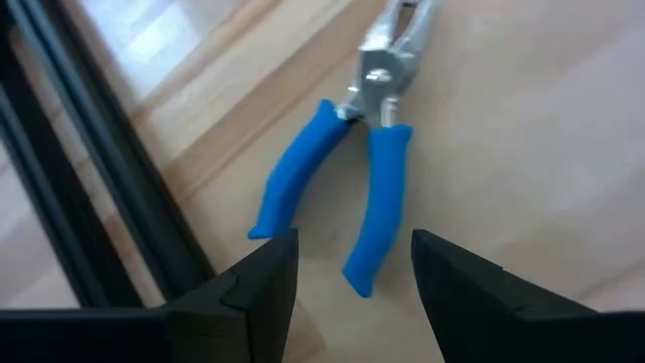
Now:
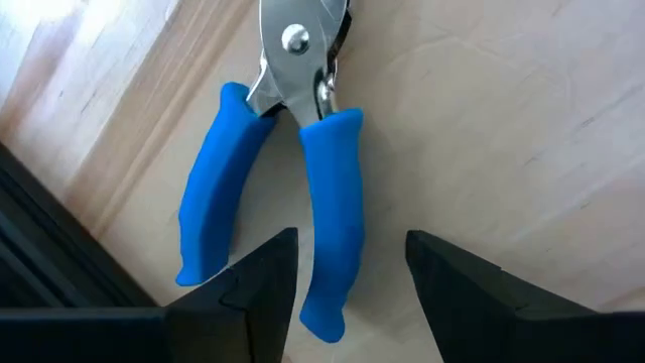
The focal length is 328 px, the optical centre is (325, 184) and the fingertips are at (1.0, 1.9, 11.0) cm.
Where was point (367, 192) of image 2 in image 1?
[407, 191]
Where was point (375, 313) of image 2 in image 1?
[395, 291]
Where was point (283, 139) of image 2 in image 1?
[350, 145]
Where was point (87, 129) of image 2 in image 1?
[204, 120]
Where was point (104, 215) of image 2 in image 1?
[191, 187]
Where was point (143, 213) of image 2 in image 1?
[226, 189]
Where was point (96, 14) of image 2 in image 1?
[235, 51]
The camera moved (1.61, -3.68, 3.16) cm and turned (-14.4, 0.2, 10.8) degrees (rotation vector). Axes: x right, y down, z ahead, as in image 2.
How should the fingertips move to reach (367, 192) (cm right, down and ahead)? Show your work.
Same point in image 1: (407, 191)
Lens distortion: small
Without the rotation = (407, 191) rotated by (14.4, -0.2, -10.8) degrees = (400, 92)
Disparity in y = 92 - 192 = -100 px
Pixels from centre = 92 - 184 = -92 px
Depth = (focal length · move down - pixels from centre · move ahead) / disparity = (328 · (-3.68) - (-92) · 3.16) / (-100) = (-1207.04 - (-290.72)) / (-100) = -916.32 / (-100) = 9.2 cm
Right of the camera = (x - centre x) · depth / focal length = (367 - 325) · 9.2 / 328 = 1.2 cm
Down from the camera = (y - centre y) · depth / focal length = (192 - 184) · 9.2 / 328 = 0.2 cm
From the fingertips = (right, down, depth) - fingertips = (1.2, 0.2, 9.2) - (1.0, 1.9, 11.0) = (0.2, -1.7, -1.8) cm
Is that point where the fingertips would close? no
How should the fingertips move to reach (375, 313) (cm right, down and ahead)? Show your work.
Same point in image 1: (395, 291)
Lens distortion: small
Without the rotation = (395, 291) rotated by (14.4, -0.2, -10.8) degrees = (401, 191)
Disparity in y = 191 - 313 = -122 px
Pixels from centre = 191 - 184 = 7 px
Depth = (focal length · move down - pixels from centre · move ahead) / disparity = (328 · (-3.68) - 7 · 3.16) / (-122) = (-1207.04 - 22.12) / (-122) = -1229.16 / (-122) = 10.1 cm
Right of the camera = (x - centre x) · depth / focal length = (375 - 325) · 10.1 / 328 = 1.5 cm
Down from the camera = (y - centre y) · depth / focal length = (313 - 184) · 10.1 / 328 = 4.0 cm
From the fingertips = (right, down, depth) - fingertips = (1.5, 4.0, 10.1) - (1.0, 1.9, 11.0) = (0.5, 2.1, -0.9) cm
Is that point where the fingertips would close? maybe
